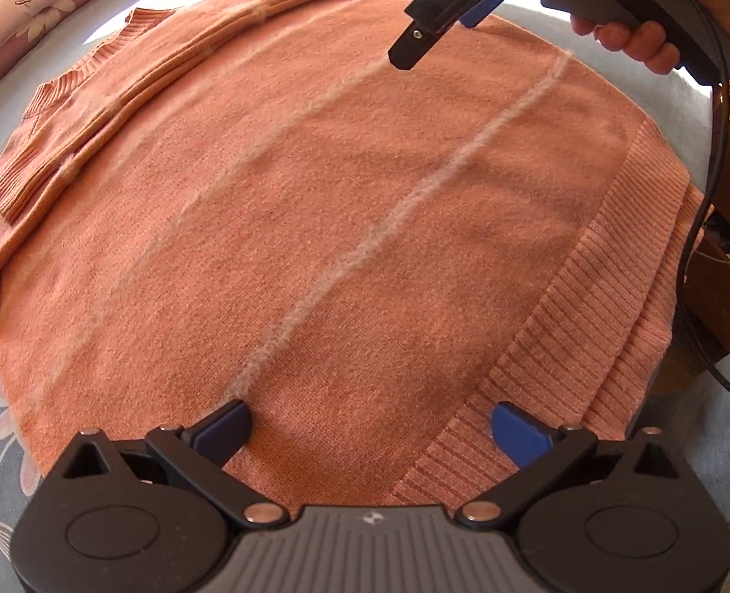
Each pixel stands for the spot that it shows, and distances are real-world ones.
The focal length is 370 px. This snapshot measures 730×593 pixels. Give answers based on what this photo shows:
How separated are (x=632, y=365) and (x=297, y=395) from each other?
0.17 m

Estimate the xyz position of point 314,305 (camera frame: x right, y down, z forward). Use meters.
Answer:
(-0.022, 0.004, 0.161)

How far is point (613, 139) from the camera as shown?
202 mm

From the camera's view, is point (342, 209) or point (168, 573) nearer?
point (168, 573)

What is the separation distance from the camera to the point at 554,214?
0.588 ft

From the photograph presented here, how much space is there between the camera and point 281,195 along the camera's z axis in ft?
0.60

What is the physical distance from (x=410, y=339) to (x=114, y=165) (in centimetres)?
22.5

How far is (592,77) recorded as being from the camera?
217 mm

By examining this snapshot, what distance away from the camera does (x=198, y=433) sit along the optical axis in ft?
0.34

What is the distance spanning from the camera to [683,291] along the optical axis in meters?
0.16

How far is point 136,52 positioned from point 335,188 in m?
0.27

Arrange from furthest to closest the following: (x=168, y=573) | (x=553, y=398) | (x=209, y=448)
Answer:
(x=553, y=398) > (x=209, y=448) > (x=168, y=573)

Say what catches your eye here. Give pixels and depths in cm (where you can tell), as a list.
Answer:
- black cable (689, 244)
- ribbed hem (576, 339): 15.7 cm
- orange knit sweater (327, 219): 17.7 cm
- pillow (23, 15)

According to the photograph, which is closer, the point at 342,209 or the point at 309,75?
the point at 342,209

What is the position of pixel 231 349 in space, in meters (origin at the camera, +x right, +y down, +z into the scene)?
(-0.058, 0.023, 0.154)

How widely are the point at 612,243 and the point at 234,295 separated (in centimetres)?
20.1

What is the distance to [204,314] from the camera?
0.528 feet

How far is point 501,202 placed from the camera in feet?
0.59
